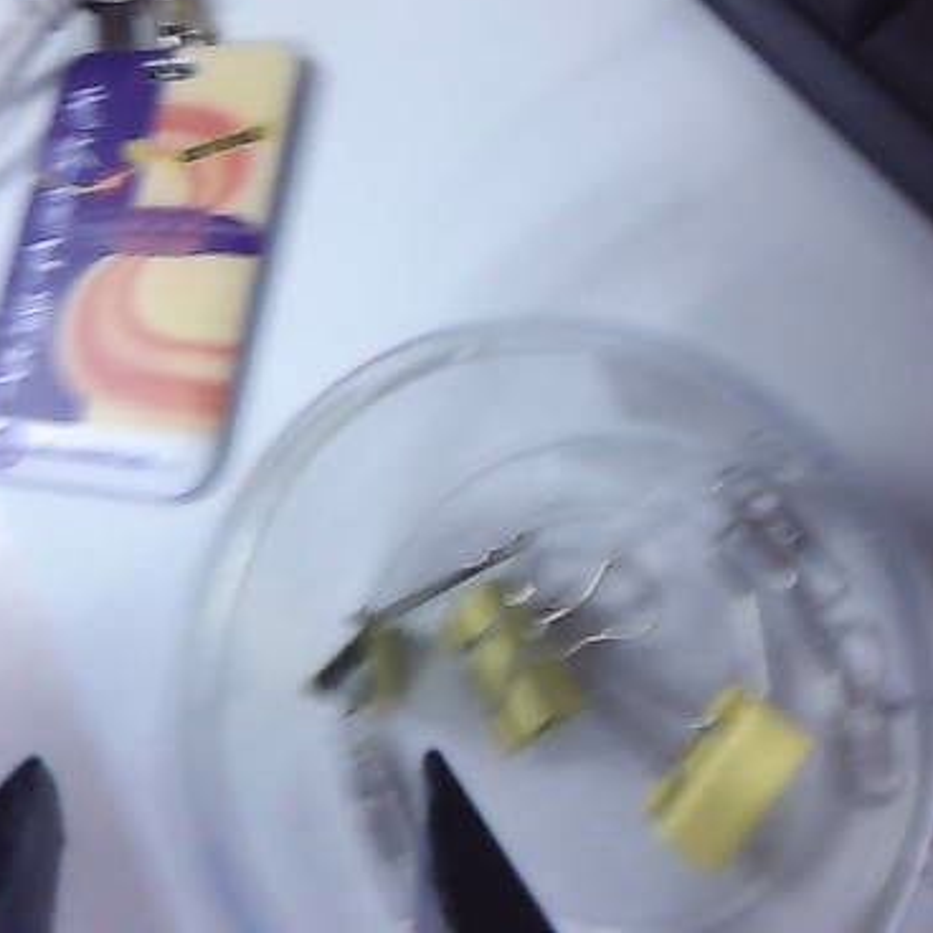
[INFO] fingertip approach distance the yellow clip at (x=739, y=761): 5 centimetres
[INFO] side shift to align with the yellow clip at (x=739, y=761): right: 7 centimetres
